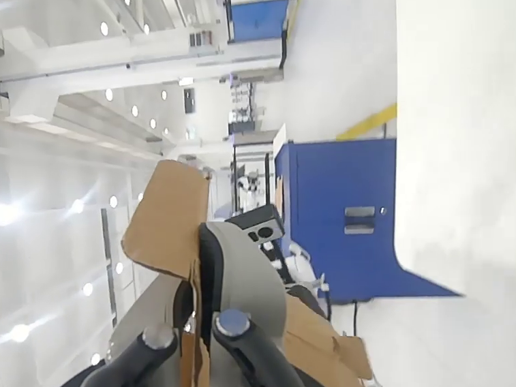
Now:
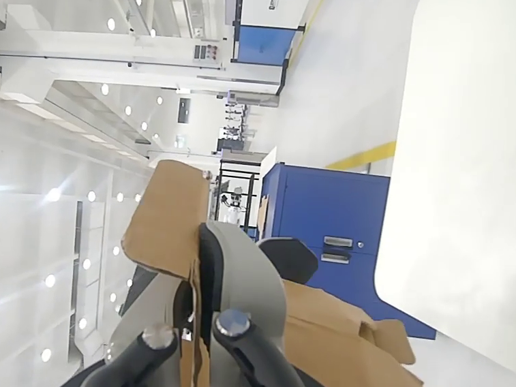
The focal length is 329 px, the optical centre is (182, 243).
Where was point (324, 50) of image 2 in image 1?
[322, 12]
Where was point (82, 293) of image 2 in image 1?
[120, 297]
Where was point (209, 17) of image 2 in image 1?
[200, 1]
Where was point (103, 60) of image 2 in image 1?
[101, 66]
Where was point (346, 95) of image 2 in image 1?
[352, 55]
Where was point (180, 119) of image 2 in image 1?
[188, 110]
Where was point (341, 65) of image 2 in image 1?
[342, 24]
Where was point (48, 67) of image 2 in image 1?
[51, 84]
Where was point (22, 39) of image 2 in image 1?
[22, 62]
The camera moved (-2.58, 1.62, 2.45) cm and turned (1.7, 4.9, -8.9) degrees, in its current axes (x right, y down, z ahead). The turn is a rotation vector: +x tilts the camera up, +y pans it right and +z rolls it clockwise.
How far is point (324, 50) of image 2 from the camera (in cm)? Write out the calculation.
Match in image 1: (322, 12)
Lens distortion: too large to triangulate
Depth ~ 364.9 cm
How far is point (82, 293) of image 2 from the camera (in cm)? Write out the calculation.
Match in image 1: (120, 297)
Lens distortion: small
With the camera's turn undone = (120, 297) rotated by (-1.7, -4.9, 8.9) degrees = (81, 296)
Parallax in y = 296 - 293 = 3 px, too small to triangulate
Depth ~ 601.6 cm
